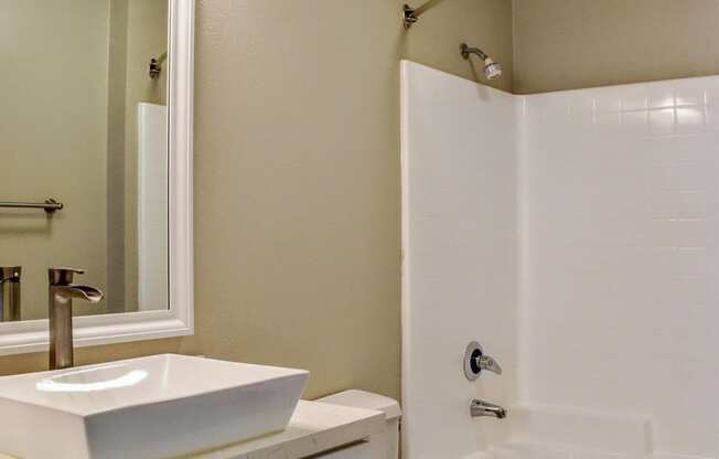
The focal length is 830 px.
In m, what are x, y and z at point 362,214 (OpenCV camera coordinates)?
(0.01, -0.04, 2.39)

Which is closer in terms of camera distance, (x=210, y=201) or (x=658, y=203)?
(x=210, y=201)

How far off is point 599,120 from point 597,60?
0.25 meters

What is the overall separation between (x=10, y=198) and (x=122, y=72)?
0.36 meters

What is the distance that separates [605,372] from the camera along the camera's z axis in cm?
296

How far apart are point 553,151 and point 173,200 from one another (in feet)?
5.73

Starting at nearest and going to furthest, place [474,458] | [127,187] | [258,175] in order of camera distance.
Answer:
1. [127,187]
2. [258,175]
3. [474,458]

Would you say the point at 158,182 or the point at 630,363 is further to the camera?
the point at 630,363

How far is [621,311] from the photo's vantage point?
2949 mm

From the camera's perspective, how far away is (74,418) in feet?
3.59

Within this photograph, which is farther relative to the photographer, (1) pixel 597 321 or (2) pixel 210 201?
(1) pixel 597 321

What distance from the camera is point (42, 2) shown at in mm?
1573

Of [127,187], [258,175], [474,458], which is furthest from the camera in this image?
[474,458]

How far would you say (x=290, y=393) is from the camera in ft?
4.55

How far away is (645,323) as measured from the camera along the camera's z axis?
2908mm

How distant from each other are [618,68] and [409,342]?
135cm

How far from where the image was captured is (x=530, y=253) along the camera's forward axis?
10.3ft

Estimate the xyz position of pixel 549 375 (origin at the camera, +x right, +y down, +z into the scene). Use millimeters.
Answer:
(707, 543, 3066)

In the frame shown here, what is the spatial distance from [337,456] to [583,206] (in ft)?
6.10

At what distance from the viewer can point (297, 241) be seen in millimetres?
2139

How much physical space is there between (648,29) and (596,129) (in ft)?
1.34

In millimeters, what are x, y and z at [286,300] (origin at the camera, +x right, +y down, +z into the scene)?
(-187, 181, 2102)

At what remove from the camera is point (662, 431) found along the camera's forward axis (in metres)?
2.86
